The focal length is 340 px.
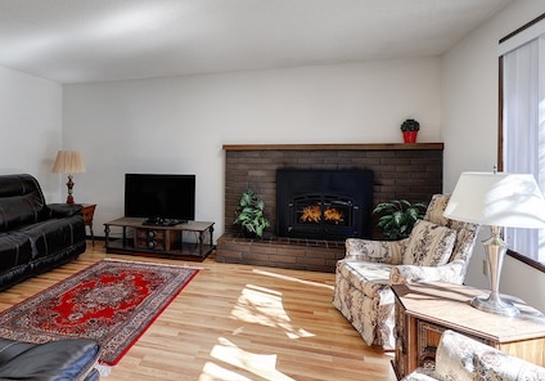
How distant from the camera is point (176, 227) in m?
4.38

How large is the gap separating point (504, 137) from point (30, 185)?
5152 mm

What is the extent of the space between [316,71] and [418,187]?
193 centimetres

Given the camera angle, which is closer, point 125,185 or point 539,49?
point 539,49

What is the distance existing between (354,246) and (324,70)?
2.49 meters

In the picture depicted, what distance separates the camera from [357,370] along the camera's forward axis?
2220mm

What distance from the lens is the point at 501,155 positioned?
309 centimetres

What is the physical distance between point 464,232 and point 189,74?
383cm

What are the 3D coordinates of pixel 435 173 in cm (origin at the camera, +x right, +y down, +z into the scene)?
(189, -21, 442)

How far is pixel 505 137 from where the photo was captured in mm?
3069

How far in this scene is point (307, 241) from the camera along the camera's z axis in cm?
448

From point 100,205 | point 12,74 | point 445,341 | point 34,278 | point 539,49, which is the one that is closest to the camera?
point 445,341

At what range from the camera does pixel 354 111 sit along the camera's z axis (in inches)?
181

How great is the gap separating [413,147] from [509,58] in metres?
1.45

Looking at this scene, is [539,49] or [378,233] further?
[378,233]

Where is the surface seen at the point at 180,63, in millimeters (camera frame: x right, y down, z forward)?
(-1189, -1607, 4212)

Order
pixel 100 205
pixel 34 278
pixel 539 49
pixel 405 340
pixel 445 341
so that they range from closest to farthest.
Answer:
pixel 445 341 < pixel 405 340 < pixel 539 49 < pixel 34 278 < pixel 100 205

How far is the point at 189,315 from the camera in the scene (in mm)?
2762

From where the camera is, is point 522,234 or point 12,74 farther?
point 12,74

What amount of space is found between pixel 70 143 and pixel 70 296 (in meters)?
3.14

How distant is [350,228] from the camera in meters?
4.52

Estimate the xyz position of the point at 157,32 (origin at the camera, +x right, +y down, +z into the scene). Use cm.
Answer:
(-112, -151, 316)

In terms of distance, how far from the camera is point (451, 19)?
131 inches
